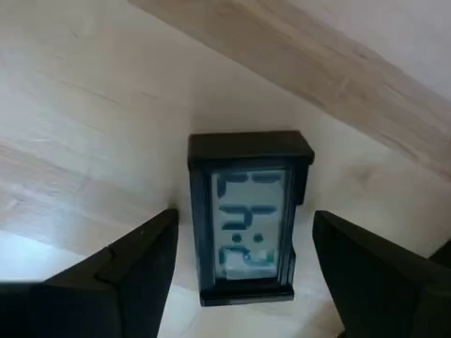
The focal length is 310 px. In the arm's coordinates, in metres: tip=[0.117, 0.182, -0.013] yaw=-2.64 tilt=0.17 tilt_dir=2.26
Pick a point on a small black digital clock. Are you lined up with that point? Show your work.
Small black digital clock: pixel (247, 221)
Where the gripper would land: (246, 221)
Gap right in the picture ≈ -0.001 m
Gap up in the picture ≈ 0.006 m
Picture right, in the arm's axes = (cos(yaw), sin(yaw)) = (cos(-2.64), sin(-2.64)) = (-0.877, -0.481)
Picture up, in the arm's axes = (-sin(yaw), cos(yaw)) = (0.481, -0.877)
Move = gap right * picture right + gap up * picture up = -0.001 * (-0.877, -0.481) + 0.006 * (0.481, -0.877) = (0.004, -0.005) m
Target = tip + move = (0.117, 0.182) + (0.004, -0.005) = (0.121, 0.177) m
Distance to move = sqrt(0.004^2 + (-0.005)^2) = 0.006 m
Lined up (within 0.02 m)? 0.006 < 0.02, so yes
